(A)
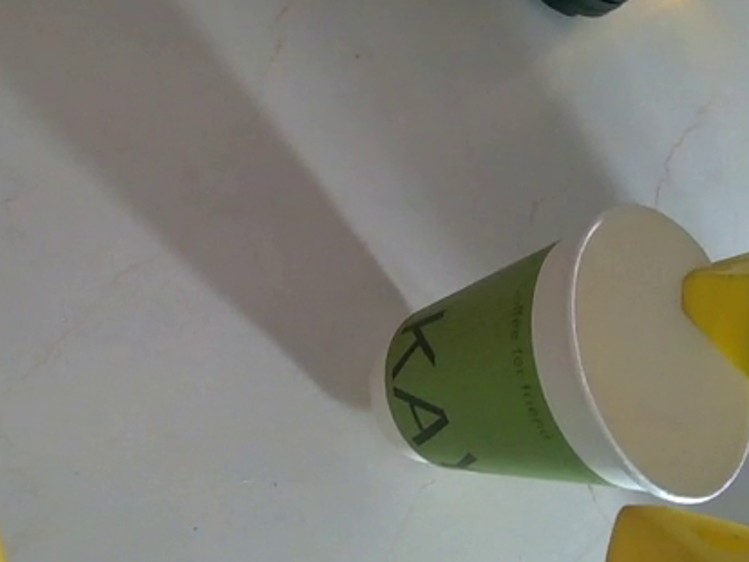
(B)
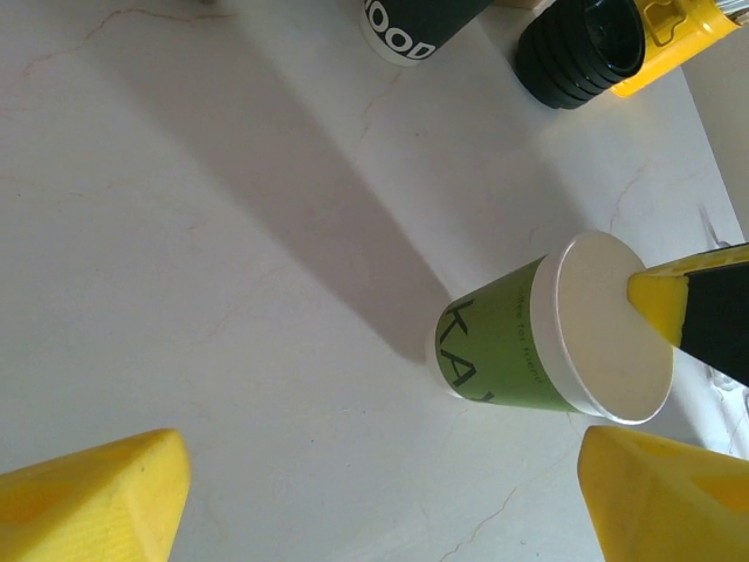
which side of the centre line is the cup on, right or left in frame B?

right

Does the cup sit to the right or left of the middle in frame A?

right

